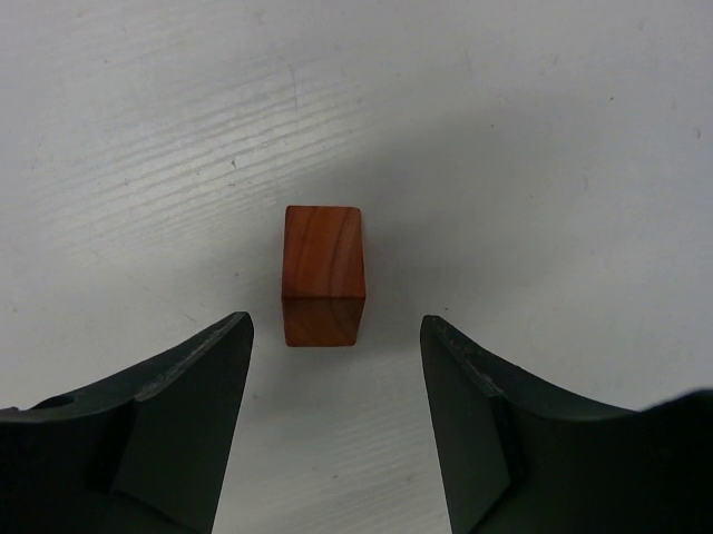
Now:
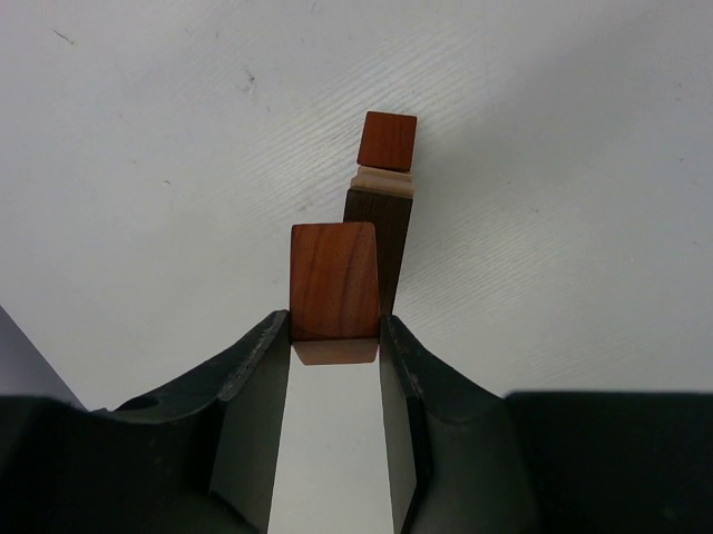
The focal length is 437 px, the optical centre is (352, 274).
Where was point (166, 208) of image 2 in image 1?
out of view
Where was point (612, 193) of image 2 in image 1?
[135, 303]
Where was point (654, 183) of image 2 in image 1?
[198, 300]
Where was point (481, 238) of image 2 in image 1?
out of view
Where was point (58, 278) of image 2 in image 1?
out of view
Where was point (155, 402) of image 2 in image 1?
on the gripper
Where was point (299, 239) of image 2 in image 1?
moved
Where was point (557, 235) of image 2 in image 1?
[50, 354]
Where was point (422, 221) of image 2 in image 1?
out of view
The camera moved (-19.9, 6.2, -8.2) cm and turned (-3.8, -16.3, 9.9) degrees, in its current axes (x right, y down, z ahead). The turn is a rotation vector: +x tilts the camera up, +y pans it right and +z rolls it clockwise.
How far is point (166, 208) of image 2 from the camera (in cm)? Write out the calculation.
Match in image 1: out of view, so can't triangulate
Depth by eye ≈ 31.8 cm
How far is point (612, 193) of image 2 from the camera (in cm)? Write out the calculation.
Match in image 1: (135, 303)
Lens distortion: small
Corrected for the turn = (135, 303) rotated by (3.8, 16.3, -9.9) degrees = (279, 296)
Shift in x = 279 - 612 = -333 px
Pixels from centre = 279 - 352 = -73 px
Depth = (focal length × move right - pixels from centre × move ahead) / shift = (437 × (-19.9) - (-73) × (-8.2)) / (-333) = (-8696.3 - 598.6) / (-333) = -9294.9 / (-333) = 27.9 cm
